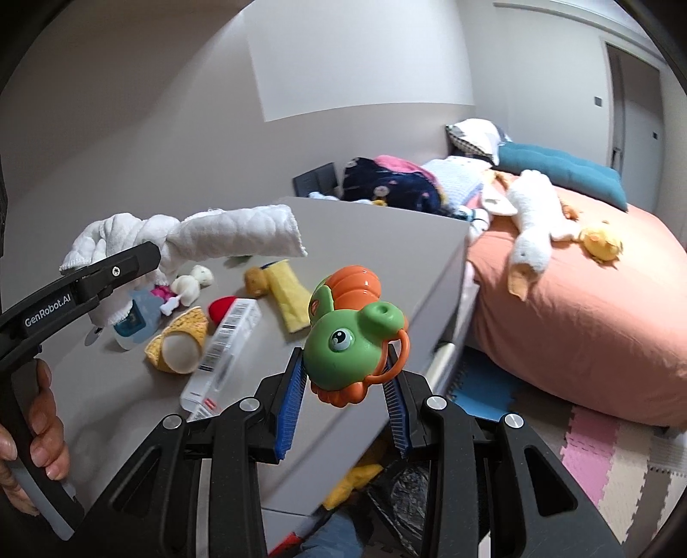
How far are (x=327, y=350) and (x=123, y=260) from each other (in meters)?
0.12

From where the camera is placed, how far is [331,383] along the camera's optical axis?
0.10 meters

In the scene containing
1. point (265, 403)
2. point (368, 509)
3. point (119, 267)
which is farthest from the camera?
point (368, 509)

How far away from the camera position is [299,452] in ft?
0.59

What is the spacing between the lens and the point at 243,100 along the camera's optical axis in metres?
0.48

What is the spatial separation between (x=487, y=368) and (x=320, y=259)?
913mm

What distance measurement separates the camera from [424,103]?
3.796 feet

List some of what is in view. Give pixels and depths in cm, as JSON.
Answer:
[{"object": "green toy", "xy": [352, 343], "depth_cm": 9.6}, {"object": "table", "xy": [378, 240], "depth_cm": 40.5}]

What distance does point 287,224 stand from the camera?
157 millimetres

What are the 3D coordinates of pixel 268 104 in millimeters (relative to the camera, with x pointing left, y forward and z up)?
(190, 535, 468)

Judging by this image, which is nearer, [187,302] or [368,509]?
[187,302]

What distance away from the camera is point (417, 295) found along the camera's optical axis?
0.971ft

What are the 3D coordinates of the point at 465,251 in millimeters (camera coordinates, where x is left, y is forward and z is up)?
(-214, 426, 66)

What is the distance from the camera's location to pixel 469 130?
1446 mm

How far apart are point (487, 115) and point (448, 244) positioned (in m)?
2.69

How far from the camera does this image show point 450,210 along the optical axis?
32.01 inches

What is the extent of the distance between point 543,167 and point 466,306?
1.42 metres
